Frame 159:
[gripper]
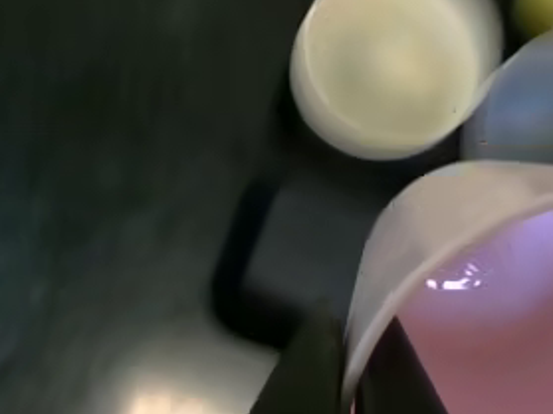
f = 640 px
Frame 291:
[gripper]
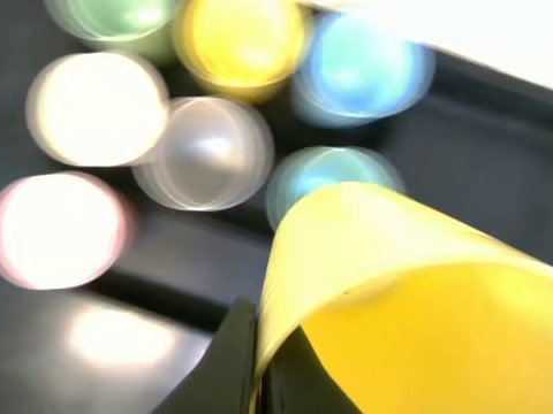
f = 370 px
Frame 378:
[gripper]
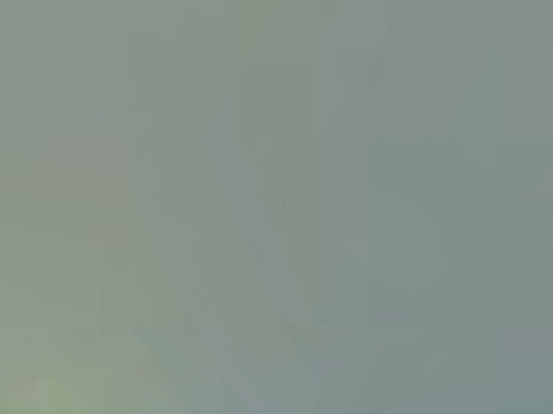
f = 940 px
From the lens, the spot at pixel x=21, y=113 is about 38cm away.
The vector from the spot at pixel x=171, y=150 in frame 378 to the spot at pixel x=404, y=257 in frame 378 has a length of 11cm.
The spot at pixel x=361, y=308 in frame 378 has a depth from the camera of 43cm.
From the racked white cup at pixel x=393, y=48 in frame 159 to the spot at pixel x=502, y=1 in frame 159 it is 9cm.
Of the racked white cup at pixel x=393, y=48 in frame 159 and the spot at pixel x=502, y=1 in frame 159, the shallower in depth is the racked white cup at pixel x=393, y=48 in frame 159.
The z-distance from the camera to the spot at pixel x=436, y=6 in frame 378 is 37cm.
